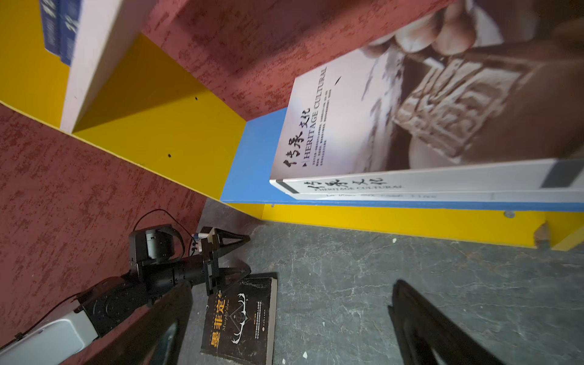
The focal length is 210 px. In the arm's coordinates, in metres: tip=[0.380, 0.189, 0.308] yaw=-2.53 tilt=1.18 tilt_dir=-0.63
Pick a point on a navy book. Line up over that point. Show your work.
Navy book: pixel (49, 22)
Going straight down, the gripper lands at: (362, 308)
Error right in the picture ≈ -0.082 m
Error up in the picture ≈ 0.130 m
Picture right, in the arm's axes = (cos(yaw), sin(yaw)) = (cos(-2.53), sin(-2.53)) = (-0.819, -0.574)
Picture up, in the arm's axes = (-sin(yaw), cos(yaw)) = (0.574, -0.819)
Move = error right × picture right + error up × picture up = -0.082 × (-0.819, -0.574) + 0.130 × (0.574, -0.819) = (0.142, -0.059) m
New position = tip + move = (0.380, 0.189) + (0.142, -0.059) = (0.522, 0.130) m
Length of the move = √(0.142² + (-0.059)²) = 0.154 m
Lined up to begin with (within 0.02 m)? 0.154 ≥ 0.02, so no
